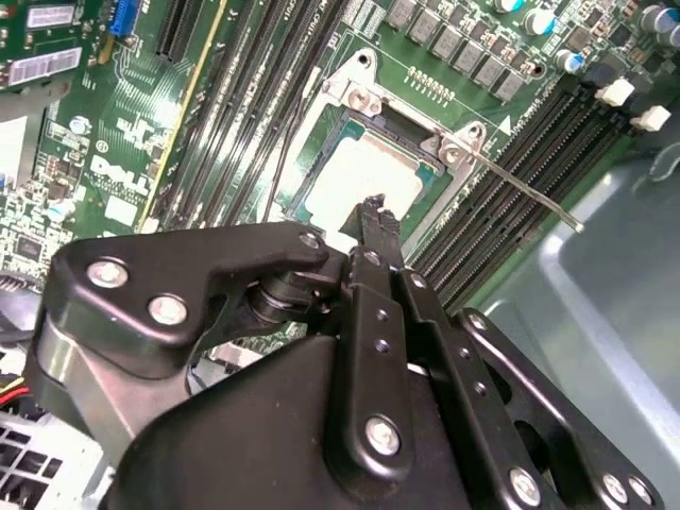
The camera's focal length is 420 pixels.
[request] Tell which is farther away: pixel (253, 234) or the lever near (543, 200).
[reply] the lever near (543, 200)
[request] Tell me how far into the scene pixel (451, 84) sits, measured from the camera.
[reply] 17 cm
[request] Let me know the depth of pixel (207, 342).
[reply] 10 cm
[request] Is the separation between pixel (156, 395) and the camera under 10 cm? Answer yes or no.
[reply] yes
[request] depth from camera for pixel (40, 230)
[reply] 21 cm
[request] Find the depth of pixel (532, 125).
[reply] 17 cm
